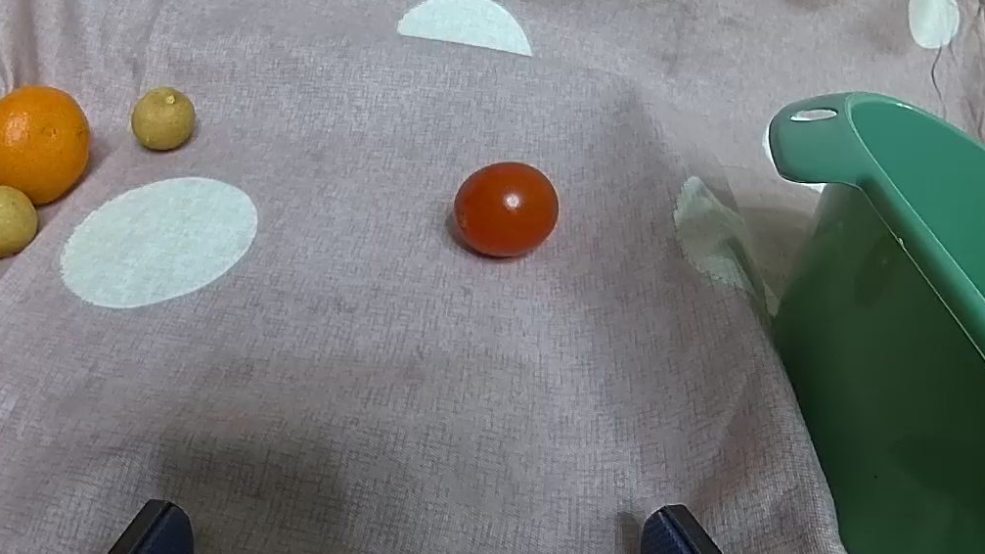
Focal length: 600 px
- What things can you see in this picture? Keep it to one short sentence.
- A red tomato, an orange, two small yellowish-green round fruits and a green plastic container are on a spotted pinkish-grey cloth, with two dark gripper tips at the bottom edge.
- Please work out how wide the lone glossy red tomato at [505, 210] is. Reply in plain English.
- The real width of the lone glossy red tomato at [505, 210] is roughly 1.3 inches.
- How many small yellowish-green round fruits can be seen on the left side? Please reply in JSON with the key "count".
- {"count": 2}
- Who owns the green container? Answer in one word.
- Unknown
